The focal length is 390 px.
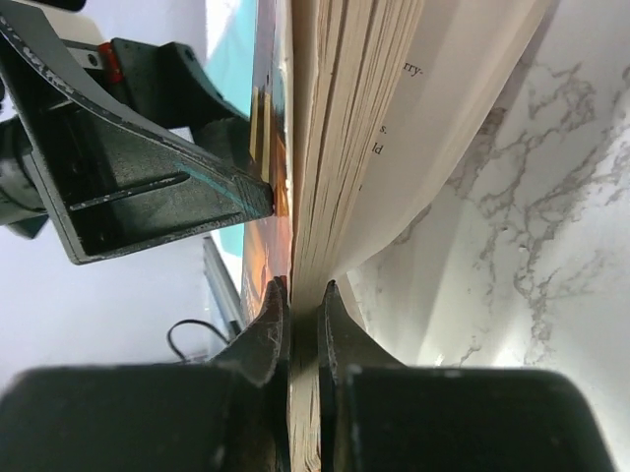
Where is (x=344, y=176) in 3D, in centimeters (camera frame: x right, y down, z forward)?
(0.8, -1.6, 10.2)

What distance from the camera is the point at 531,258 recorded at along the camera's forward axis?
0.13m

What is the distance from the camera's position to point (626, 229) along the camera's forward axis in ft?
0.34

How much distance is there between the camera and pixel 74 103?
0.15m

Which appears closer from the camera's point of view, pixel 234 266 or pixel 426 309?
pixel 426 309

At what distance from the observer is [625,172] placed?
0.330 feet

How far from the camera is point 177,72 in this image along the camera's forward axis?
0.761 ft

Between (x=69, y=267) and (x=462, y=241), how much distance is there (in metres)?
0.66

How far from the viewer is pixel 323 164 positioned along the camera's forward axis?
0.10 meters

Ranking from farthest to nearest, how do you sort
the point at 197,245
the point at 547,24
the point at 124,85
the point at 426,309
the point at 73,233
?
the point at 197,245 > the point at 124,85 > the point at 426,309 > the point at 73,233 > the point at 547,24

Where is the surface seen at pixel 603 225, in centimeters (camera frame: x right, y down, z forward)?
(8.2, -0.3, 10.7)

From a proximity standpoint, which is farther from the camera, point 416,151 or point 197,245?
point 197,245

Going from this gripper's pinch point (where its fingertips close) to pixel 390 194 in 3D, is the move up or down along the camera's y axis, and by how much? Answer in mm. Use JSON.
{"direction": "up", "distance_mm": 36}

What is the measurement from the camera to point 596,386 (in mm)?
114

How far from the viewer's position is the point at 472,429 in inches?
1.20

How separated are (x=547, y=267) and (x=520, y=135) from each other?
0.04 meters

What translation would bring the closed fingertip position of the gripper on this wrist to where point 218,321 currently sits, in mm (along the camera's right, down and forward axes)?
(-162, 125, 516)

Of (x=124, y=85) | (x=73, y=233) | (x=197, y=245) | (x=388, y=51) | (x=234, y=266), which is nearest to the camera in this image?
(x=388, y=51)

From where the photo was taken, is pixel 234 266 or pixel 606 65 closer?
pixel 606 65

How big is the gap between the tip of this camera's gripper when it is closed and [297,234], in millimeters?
48

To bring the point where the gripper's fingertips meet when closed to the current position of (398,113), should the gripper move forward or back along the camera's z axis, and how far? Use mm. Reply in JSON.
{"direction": "back", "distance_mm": 25}

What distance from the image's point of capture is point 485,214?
0.14 meters

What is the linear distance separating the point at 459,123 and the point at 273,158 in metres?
0.07

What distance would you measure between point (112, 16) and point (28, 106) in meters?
0.45

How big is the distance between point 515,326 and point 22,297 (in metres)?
0.72

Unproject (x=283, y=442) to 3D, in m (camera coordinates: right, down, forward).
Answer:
(-0.005, 0.034, 0.063)

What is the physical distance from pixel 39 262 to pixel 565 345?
70.2 cm
